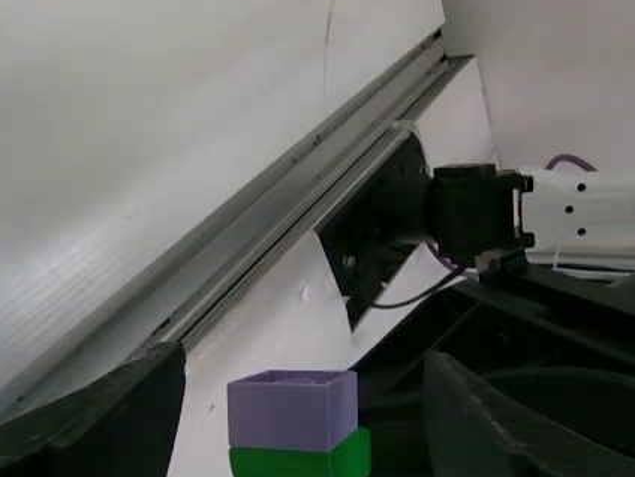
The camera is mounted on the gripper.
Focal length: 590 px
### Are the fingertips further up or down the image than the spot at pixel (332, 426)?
up

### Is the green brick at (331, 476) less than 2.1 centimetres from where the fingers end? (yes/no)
no

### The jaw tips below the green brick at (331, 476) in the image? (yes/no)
no

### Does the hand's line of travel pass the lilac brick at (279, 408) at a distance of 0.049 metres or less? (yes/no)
yes

